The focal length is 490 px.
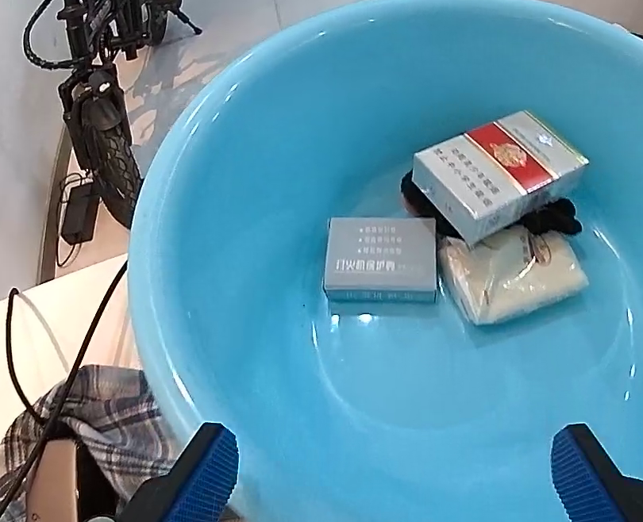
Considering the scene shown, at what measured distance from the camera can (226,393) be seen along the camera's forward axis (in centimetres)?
15.2

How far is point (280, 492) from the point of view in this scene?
12.4 cm

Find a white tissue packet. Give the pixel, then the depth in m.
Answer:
(511,275), 0.252 m

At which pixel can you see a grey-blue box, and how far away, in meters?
(382, 259), 0.269 meters

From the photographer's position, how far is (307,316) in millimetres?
271

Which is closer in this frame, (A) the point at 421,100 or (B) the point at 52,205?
(A) the point at 421,100

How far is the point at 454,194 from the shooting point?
0.237 meters

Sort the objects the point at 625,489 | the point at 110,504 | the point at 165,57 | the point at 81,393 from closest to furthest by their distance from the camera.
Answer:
the point at 625,489 → the point at 110,504 → the point at 81,393 → the point at 165,57

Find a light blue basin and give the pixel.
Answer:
(253, 398)

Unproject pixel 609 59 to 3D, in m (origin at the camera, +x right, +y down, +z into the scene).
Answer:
(0.158, -0.120, 0.226)

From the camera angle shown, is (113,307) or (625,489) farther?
(113,307)

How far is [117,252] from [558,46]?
120.6 cm

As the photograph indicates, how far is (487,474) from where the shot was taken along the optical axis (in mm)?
216

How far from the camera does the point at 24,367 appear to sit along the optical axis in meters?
0.294

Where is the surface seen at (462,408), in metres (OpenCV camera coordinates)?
(0.073, 0.077, 0.239)

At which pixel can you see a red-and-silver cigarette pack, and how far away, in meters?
[499,172], 0.242 meters

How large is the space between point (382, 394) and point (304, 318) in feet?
0.196

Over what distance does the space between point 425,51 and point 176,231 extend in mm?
176

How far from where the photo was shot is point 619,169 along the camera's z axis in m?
0.251

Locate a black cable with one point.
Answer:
[73,366]

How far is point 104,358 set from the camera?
11.27 inches

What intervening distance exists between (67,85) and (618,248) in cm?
113.7
